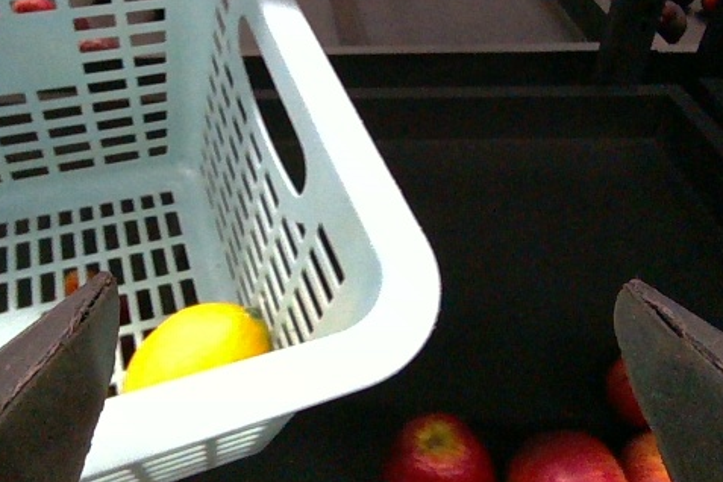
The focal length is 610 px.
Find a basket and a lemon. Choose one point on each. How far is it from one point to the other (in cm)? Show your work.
Basket: at (15, 149), depth ~ 38.2 cm
Lemon: at (203, 337), depth ~ 28.6 cm
Offset across the image ~ 16.5 cm
Depth offset = 38.2 - 28.6 = 9.6 cm
Straight-line distance = sqrt(offset across the image**2 + depth offset**2) = sqrt(16.5**2 + 9.6**2) = 19.1 cm
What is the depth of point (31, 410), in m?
0.074
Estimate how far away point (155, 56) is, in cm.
38.0
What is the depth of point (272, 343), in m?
0.310
